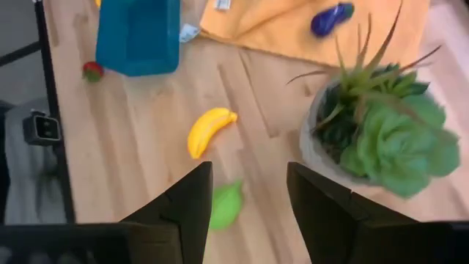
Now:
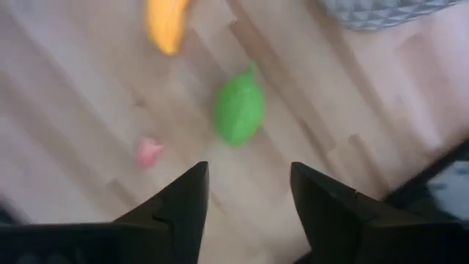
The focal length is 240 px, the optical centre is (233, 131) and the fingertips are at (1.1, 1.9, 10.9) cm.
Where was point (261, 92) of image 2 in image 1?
[240, 199]
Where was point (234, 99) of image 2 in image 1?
[220, 197]
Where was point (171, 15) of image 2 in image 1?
[201, 138]
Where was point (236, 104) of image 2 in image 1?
[219, 201]
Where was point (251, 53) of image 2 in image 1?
[246, 172]
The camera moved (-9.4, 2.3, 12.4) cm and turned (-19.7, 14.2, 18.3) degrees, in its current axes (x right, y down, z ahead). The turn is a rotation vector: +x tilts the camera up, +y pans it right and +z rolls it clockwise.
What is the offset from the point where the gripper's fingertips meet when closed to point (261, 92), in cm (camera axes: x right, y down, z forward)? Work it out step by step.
Match in image 1: (240, 199)
Lens distortion: small
Without the rotation = (240, 199) rotated by (19.7, -14.2, -18.3) degrees = (189, 120)
Parallax in x = 189 - 261 = -72 px
Pixels from centre = 189 - 233 = -44 px
Depth = (focal length * move right - pixels from centre * move ahead) / parallax = (240 * (-9.4) - (-44) * 12.4) / (-72) = (-2256 - (-545.6)) / (-72) = -1710.4 / (-72) = 23.8 cm
Right of the camera = (x - centre x) * depth / focal length = (261 - 233) * 23.8 / 240 = 2.8 cm
Down from the camera = (y - centre y) * depth / focal length = (92 - 131) * 23.8 / 240 = -3.9 cm
From the fingertips = (right, down, depth) - fingertips = (2.8, -3.9, 23.8) - (1.1, 1.9, 10.9) = (1.7, -5.8, 12.9) cm
Between the fingers? no
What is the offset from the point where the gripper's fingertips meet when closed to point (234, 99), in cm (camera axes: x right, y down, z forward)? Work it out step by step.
Match in image 1: (220, 197)
Lens distortion: small
Without the rotation = (220, 197) rotated by (19.7, -14.2, -18.3) degrees = (169, 125)
Parallax in x = 169 - 234 = -65 px
Pixels from centre = 169 - 233 = -64 px
Depth = (focal length * move right - pixels from centre * move ahead) / parallax = (240 * (-9.4) - (-64) * 12.4) / (-65) = (-2256 - (-793.6)) / (-65) = -1462.4 / (-65) = 22.5 cm
Right of the camera = (x - centre x) * depth / focal length = (234 - 233) * 22.5 / 240 = 0.1 cm
Down from the camera = (y - centre y) * depth / focal length = (99 - 131) * 22.5 / 240 = -3.0 cm
From the fingertips = (right, down, depth) - fingertips = (0.1, -3.0, 22.5) - (1.1, 1.9, 10.9) = (-1.0, -4.9, 11.6) cm
Between the fingers? no
